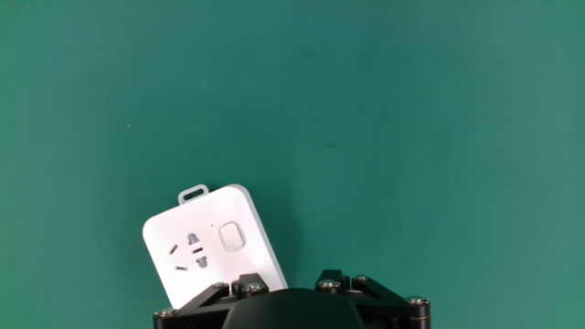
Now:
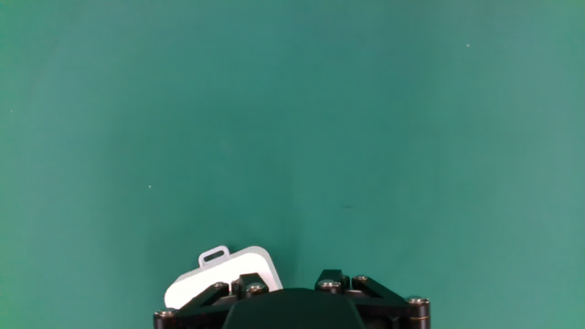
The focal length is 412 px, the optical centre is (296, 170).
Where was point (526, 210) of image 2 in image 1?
[505, 153]
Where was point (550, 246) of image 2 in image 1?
[530, 189]
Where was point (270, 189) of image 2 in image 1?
[250, 131]
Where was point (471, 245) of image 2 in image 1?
[450, 188]
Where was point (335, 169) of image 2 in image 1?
[316, 111]
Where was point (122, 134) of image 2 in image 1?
[102, 74]
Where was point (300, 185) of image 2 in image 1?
[280, 127]
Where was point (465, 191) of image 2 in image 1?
[445, 134]
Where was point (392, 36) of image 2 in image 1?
out of view
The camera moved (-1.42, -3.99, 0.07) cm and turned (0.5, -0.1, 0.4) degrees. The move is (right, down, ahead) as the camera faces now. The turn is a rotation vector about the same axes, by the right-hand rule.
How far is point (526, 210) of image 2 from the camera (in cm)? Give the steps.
In image 1: (505, 153)
Lens distortion: small
With the camera's turn undone = (505, 153) rotated by (-0.5, 0.1, -0.4) degrees = (506, 155)
Disparity in y = 155 − 210 = -55 px
Pixels from centre = 155 − 170 = -15 px
Depth = (focal length × move down − pixels from centre × move ahead) / disparity = (412 × (-3.99) − (-15) × 0.07) / (-55) = (-1643.88 − (-1.05)) / (-55) = -1642.83 / (-55) = 29.9 cm
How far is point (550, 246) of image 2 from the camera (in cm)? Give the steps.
In image 1: (530, 189)
Lens distortion: small
With the camera's turn undone = (530, 189) rotated by (-0.5, 0.1, -0.4) degrees = (531, 191)
Disparity in y = 191 − 246 = -55 px
Pixels from centre = 191 − 170 = 21 px
Depth = (focal length × move down − pixels from centre × move ahead) / disparity = (412 × (-3.99) − 21 × 0.07) / (-55) = (-1643.88 − 1.47) / (-55) = -1645.35 / (-55) = 29.9 cm
